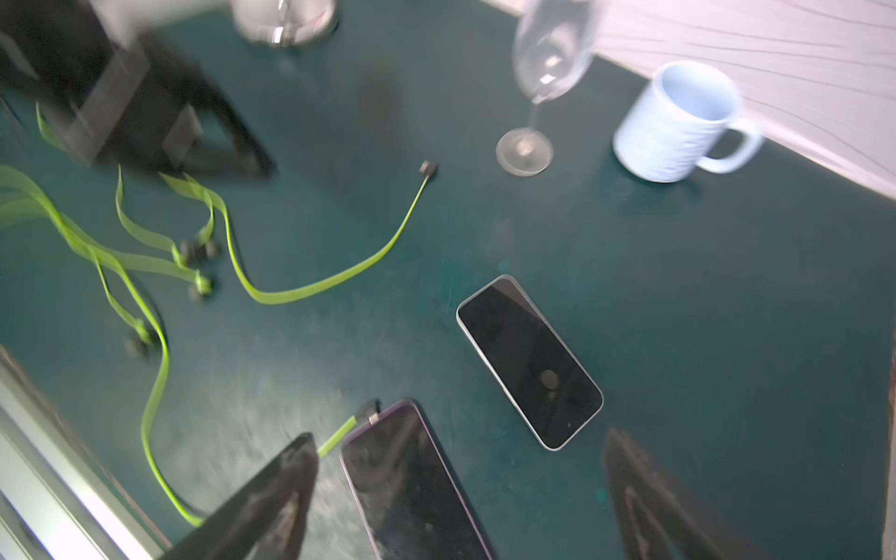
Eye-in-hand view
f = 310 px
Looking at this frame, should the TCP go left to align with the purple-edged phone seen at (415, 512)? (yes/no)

Yes

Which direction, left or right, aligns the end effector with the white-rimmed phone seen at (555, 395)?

Right

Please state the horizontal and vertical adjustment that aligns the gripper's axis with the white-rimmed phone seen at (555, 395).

Right: 9.3 cm and down: 13.9 cm

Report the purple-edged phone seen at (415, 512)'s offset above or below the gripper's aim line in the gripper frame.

Down: 18.9 cm

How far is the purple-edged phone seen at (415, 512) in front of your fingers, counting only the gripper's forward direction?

Roughly 8.6 cm

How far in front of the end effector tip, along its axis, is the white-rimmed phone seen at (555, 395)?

Roughly 15.6 cm

